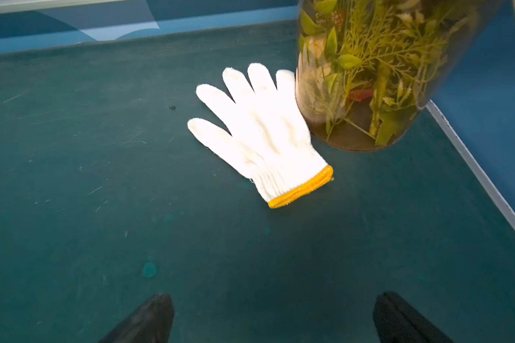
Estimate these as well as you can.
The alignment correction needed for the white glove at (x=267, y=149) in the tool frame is 0.6 centimetres to the left and 0.9 centimetres up.
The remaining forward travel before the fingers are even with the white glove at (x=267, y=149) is 19.2 centimetres.
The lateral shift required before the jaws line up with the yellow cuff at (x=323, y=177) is 5.3 centimetres to the right.
